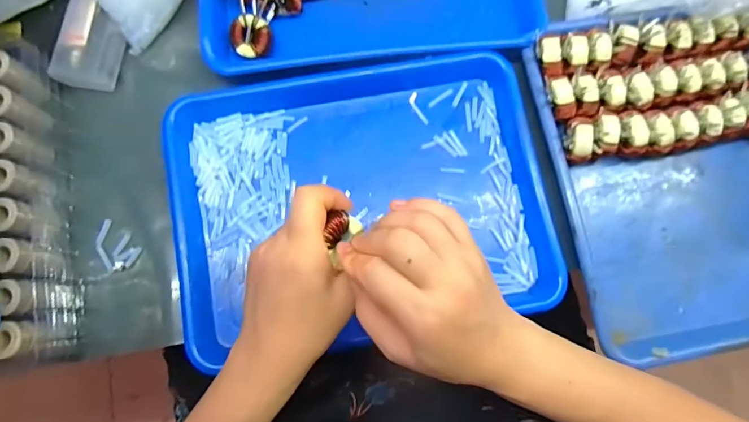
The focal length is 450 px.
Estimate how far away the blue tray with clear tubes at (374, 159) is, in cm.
41.7
